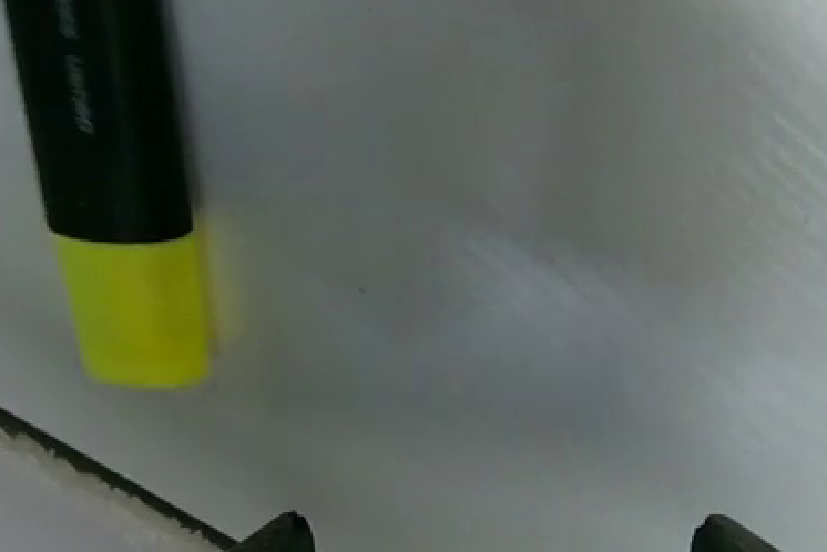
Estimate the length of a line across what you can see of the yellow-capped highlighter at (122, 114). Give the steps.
Physical size ≈ 2.5 cm
Endpoints: (31, 132), (175, 105)
Size in the image = sqrt((175 - 31)^2 + (132 - 105)^2) = 147 px
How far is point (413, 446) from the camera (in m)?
0.193
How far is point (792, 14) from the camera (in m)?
0.136
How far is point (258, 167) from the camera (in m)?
0.161
